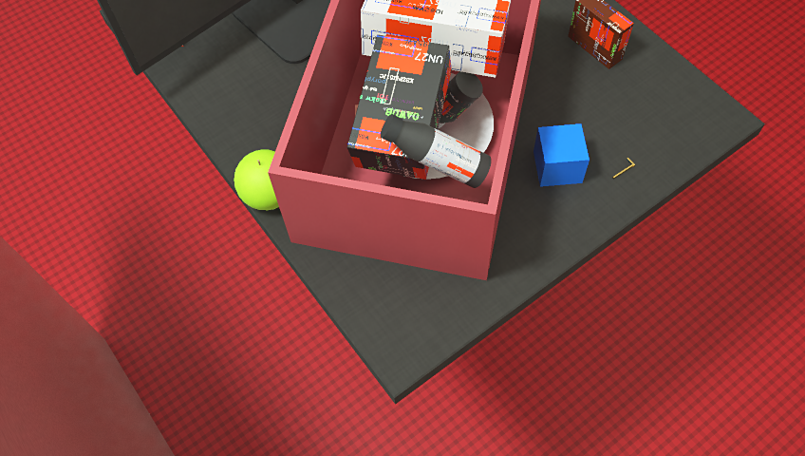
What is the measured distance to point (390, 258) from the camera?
3.375ft

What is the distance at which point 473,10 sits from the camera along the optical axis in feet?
3.343

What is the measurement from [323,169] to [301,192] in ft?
0.592

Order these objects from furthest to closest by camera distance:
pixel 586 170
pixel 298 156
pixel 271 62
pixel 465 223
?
1. pixel 271 62
2. pixel 586 170
3. pixel 298 156
4. pixel 465 223

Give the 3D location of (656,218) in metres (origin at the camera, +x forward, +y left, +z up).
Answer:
(2.086, -0.660, 0.026)

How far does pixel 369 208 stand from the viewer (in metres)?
0.924

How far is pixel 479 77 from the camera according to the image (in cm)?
117.1

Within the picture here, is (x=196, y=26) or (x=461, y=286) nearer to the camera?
(x=461, y=286)

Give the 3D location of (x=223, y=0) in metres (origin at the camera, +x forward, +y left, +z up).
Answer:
(1.114, 0.248, 0.315)

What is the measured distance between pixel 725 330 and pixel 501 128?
1.099 metres

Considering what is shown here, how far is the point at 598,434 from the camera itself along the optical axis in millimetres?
1825

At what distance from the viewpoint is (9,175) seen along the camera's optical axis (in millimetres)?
2219

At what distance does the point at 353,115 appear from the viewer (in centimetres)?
114.6

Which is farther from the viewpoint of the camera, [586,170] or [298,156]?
[586,170]

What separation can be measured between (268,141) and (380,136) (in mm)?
279

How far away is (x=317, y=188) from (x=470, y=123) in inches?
11.90

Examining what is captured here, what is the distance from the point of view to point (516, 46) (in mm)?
1173
